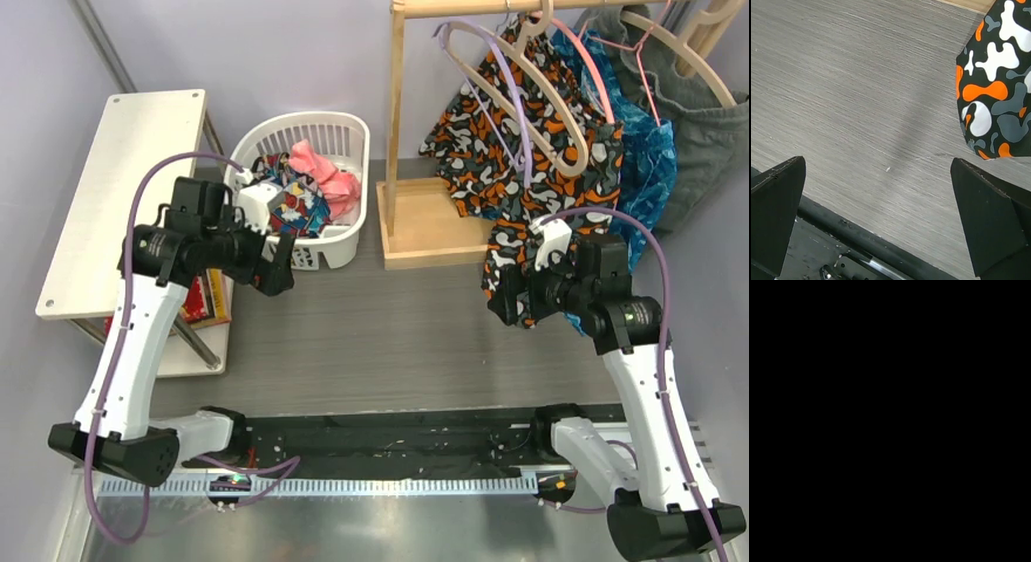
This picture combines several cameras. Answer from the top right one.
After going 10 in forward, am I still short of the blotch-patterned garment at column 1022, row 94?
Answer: no
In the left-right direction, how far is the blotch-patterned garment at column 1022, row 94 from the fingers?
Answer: 0.168 m to the right.
